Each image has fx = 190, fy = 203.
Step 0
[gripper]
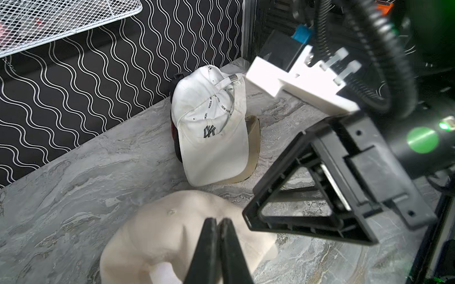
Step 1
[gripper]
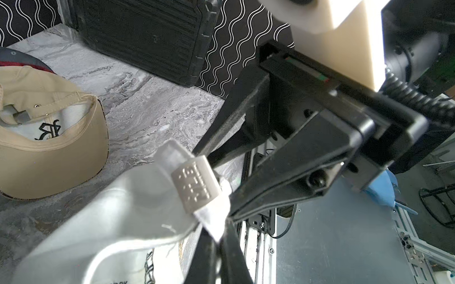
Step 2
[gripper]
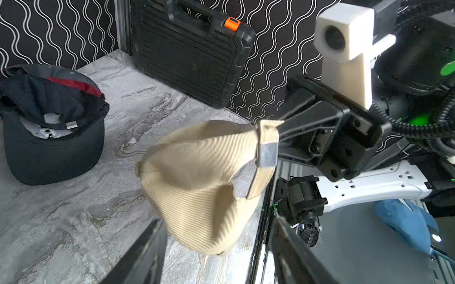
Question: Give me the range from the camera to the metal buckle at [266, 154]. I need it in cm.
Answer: 16.0 cm

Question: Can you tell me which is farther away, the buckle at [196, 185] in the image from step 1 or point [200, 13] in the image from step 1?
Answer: point [200, 13] in the image from step 1

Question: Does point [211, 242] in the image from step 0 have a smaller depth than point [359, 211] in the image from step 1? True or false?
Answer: true

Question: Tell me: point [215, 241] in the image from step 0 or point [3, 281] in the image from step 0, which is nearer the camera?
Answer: point [215, 241] in the image from step 0

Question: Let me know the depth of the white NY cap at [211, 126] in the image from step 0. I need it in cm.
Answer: 41.7 cm

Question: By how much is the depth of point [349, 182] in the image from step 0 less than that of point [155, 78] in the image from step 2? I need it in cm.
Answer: 54.1 cm

